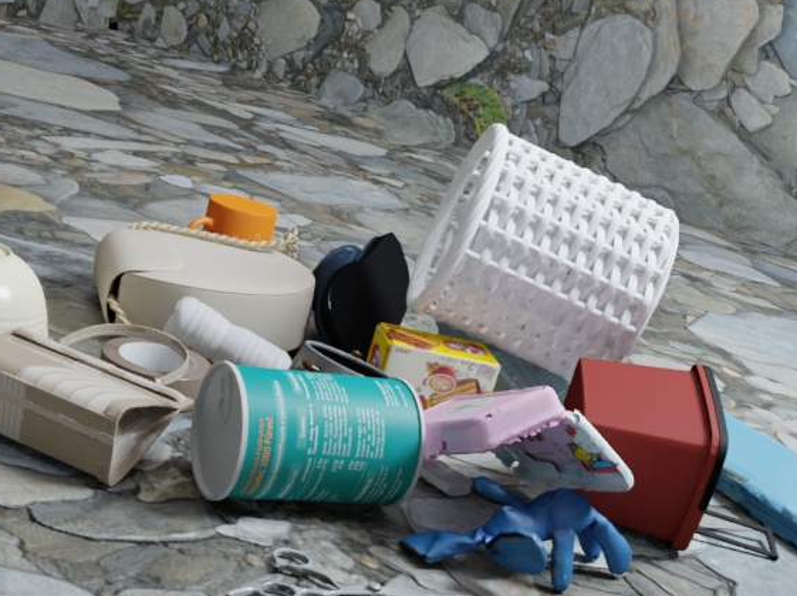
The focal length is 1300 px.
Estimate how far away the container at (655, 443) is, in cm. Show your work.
Endpoints: (668, 368), (668, 548)
Real size ≈ 15.0 cm
Apparent size = 548 − 368 = 180 px
Distance = focal length × real size / apparent size = 1300 × 15.0 / 180 = 108.3 cm
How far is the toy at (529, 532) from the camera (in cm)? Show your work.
Endpoints: (426, 530), (623, 574)
Real size ≈ 14.5 cm
Apparent size = √((623 − 426)² + (574 − 530)²) = 202 px
Distance = focal length × real size / apparent size = 1300 × 14.5 / 202 = 93.3 cm
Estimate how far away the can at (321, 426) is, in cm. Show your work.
Endpoints: (191, 431), (423, 439)
Real size ≈ 17.0 cm
Apparent size = √((423 − 191)² + (439 − 431)²) = 232 px
Distance = focal length × real size / apparent size = 1300 × 17.0 / 232 = 95.3 cm
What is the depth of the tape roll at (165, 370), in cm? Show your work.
Endpoints: (111, 337), (203, 379)
Real size ≈ 8.6 cm
Apparent size = √((203 − 111)² + (379 − 337)²) = 101 px
Distance = focal length × real size / apparent size = 1300 × 8.6 / 101 = 110.7 cm
